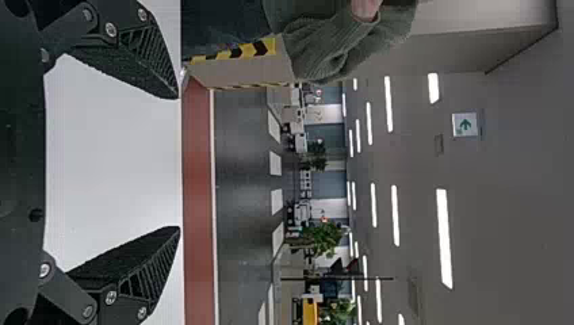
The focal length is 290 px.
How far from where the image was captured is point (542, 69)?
2.06m

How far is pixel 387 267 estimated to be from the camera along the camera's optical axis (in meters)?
7.04

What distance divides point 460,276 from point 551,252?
1546mm

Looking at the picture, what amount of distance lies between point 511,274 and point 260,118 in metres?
4.55

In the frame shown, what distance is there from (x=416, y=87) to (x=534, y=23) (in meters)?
2.81

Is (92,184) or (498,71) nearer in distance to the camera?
(92,184)

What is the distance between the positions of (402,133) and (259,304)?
4.00m

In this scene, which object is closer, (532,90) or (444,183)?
(532,90)

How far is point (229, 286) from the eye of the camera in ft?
11.33

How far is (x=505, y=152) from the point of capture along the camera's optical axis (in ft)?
8.26

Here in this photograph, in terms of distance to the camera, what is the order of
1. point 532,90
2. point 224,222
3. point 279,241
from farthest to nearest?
point 279,241 → point 224,222 → point 532,90

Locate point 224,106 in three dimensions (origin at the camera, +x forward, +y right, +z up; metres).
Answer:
(3.577, -0.820, 0.669)

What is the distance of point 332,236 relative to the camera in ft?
27.49

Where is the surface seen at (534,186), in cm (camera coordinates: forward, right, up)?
(219.6, 183.0, -18.8)

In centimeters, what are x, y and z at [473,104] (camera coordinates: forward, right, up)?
(299.3, 186.4, 57.8)

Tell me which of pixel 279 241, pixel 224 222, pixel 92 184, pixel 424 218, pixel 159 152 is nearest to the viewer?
pixel 92 184

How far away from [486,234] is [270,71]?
2.60 m

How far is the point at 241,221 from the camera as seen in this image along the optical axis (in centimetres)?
413.8

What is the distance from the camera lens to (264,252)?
18.375 feet

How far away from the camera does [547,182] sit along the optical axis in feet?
6.78

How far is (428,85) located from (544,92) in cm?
221.4

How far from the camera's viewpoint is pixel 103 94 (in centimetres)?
37.2
